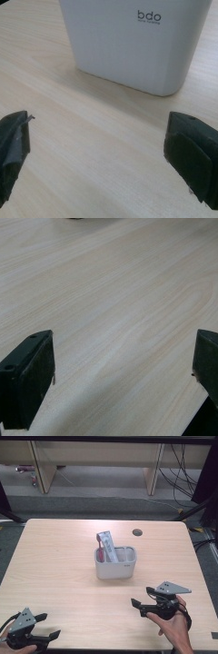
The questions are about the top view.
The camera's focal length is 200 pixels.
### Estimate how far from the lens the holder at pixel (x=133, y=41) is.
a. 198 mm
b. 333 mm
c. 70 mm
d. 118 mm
a

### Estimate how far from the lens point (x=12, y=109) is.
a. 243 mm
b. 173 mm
a

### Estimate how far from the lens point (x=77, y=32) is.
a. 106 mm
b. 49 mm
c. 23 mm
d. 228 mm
d

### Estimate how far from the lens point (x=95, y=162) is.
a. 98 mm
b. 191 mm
b

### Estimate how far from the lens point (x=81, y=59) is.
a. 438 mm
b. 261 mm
b

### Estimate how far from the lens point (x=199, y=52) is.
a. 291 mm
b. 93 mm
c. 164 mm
a

